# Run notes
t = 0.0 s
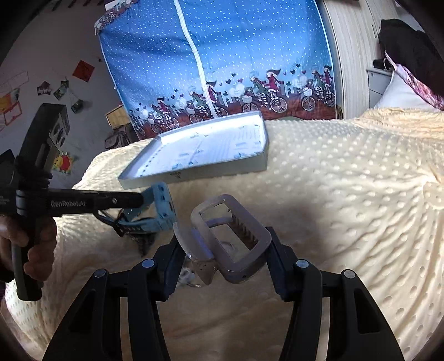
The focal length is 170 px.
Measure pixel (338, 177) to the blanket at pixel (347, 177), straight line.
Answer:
Close to 1.2 centimetres.
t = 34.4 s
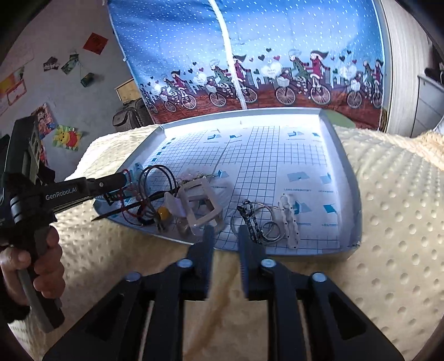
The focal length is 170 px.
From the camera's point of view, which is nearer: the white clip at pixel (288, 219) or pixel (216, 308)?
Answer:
Pixel (216, 308).
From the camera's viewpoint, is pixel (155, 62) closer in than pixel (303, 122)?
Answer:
no
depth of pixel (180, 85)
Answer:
I'd say 85.4 centimetres.
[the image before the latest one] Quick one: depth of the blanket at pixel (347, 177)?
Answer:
About 18.2 centimetres.
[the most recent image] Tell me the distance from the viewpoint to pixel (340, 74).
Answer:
Its depth is about 49.6 centimetres.
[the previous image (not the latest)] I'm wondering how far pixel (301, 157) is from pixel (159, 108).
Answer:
Approximately 113.0 centimetres.
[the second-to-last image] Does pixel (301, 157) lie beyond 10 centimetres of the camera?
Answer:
yes
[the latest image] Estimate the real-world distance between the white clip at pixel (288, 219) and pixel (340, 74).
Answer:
My estimate is 77.5 centimetres.
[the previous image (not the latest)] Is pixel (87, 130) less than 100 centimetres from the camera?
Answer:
no
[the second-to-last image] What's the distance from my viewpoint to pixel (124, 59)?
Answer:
Depth: 85.9 centimetres.
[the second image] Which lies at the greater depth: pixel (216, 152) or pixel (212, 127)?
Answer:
I'd go with pixel (212, 127).
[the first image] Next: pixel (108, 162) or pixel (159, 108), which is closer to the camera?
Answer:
Pixel (108, 162), it seems.
